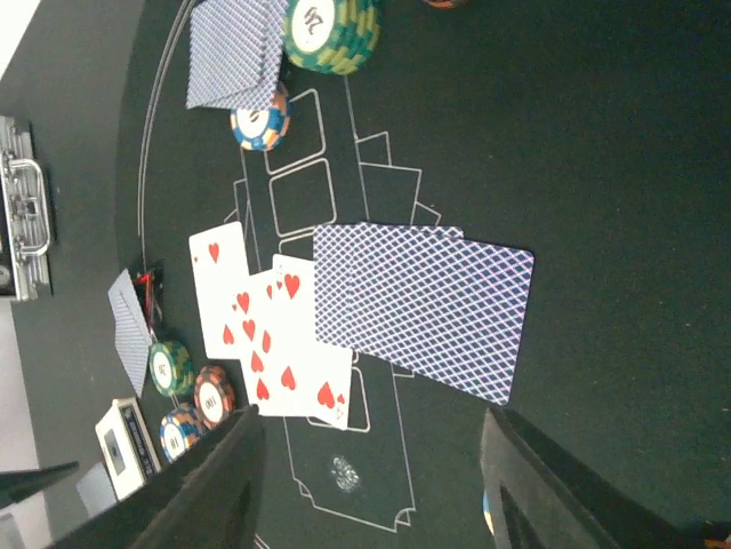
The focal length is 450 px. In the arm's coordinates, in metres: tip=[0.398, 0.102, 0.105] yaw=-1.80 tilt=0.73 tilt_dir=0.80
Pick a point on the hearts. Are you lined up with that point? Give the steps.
Hearts: at (266, 335)
Where the gripper would land, going straight down: (525, 343)
Offset right in the image ~ -0.152 m
Offset up in the image ~ -0.020 m
Image right, in the arm's axes = (cos(yaw), sin(yaw)) = (cos(-1.80), sin(-1.80)) = (-0.227, -0.974)
Image up, in the arm's axes = (-sin(yaw), cos(yaw)) = (0.974, -0.227)
Move = offset right * image right + offset up * image up = -0.152 * (-0.227, -0.974) + (-0.020) * (0.974, -0.227) = (0.015, 0.153) m
New position = tip + move = (0.398, 0.102) + (0.015, 0.153) = (0.413, 0.255) m
Distance to move = sqrt(0.015**2 + 0.153**2) = 0.154 m
Lined up (within 0.02 m)? 0.154 >= 0.02, so no
